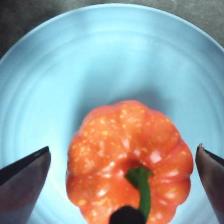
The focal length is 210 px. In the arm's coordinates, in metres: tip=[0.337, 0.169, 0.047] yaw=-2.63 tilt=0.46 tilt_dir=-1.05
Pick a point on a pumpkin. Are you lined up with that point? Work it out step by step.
Pumpkin: pixel (131, 179)
Going straight down, the gripper lands at: (123, 152)
Error right in the picture ≈ 0.004 m
Error up in the picture ≈ -0.010 m
Picture right, in the arm's axes = (cos(yaw), sin(yaw)) = (cos(-2.63), sin(-2.63)) = (-0.872, -0.490)
Picture up, in the arm's axes = (-sin(yaw), cos(yaw)) = (0.490, -0.872)
Move = error right * picture right + error up * picture up = 0.004 * (-0.872, -0.490) + (-0.010) * (0.490, -0.872) = (-0.008, 0.007) m
Target = tip + move = (0.337, 0.169) + (-0.008, 0.007) = (0.329, 0.176) m
Distance to move = sqrt((-0.008)^2 + 0.007^2) = 0.011 m
Lined up (within 0.02 m)? 0.011 < 0.02, so yes
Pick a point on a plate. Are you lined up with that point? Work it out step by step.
Plate: pixel (31, 84)
Going straight down, the gripper lands at: (123, 152)
Error right in the picture ≈ -0.070 m
Error up in the picture ≈ 0.047 m
Picture right, in the arm's axes = (cos(yaw), sin(yaw)) = (cos(-2.63), sin(-2.63)) = (-0.872, -0.490)
Picture up, in the arm's axes = (-sin(yaw), cos(yaw)) = (0.490, -0.872)
Move = error right * picture right + error up * picture up = -0.070 * (-0.872, -0.490) + 0.047 * (0.490, -0.872) = (0.084, -0.007) m
Target = tip + move = (0.337, 0.169) + (0.084, -0.007) = (0.421, 0.162) m
Distance to move = sqrt(0.084^2 + (-0.007)^2) = 0.084 m
Lined up (within 0.02 m)? 0.084 >= 0.02, so no
